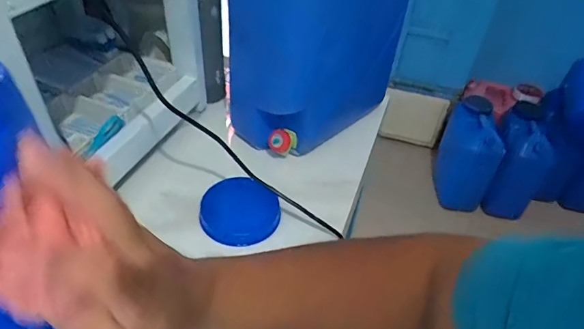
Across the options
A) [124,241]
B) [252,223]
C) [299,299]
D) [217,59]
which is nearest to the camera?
[124,241]

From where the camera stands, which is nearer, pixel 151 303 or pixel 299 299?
pixel 151 303

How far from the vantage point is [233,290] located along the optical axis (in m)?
0.350

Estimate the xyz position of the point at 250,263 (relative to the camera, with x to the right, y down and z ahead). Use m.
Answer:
(-0.035, 0.082, 0.361)

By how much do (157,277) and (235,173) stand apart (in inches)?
17.67

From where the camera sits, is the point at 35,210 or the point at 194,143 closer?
the point at 35,210

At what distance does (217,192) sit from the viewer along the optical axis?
0.644 meters

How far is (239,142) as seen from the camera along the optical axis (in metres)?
0.788

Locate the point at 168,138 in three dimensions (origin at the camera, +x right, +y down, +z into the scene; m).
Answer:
(-0.219, -0.046, 0.762)

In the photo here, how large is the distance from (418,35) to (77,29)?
1031 mm

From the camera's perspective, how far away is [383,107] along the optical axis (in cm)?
87.1

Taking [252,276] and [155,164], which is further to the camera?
[155,164]

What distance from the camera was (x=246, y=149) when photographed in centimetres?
78.3

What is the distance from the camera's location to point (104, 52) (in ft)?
2.578

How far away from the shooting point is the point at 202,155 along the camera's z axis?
744mm

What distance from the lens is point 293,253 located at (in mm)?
371

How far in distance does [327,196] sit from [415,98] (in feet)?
4.408

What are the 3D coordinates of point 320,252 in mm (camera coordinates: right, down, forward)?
(25, 77, 374)

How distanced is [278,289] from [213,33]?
59.1 centimetres

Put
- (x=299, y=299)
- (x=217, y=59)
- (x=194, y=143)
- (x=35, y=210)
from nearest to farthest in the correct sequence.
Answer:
1. (x=35, y=210)
2. (x=299, y=299)
3. (x=194, y=143)
4. (x=217, y=59)

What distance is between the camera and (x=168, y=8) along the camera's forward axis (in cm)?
72.6

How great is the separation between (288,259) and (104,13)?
26.31 inches

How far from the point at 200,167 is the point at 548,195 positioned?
159.4 cm
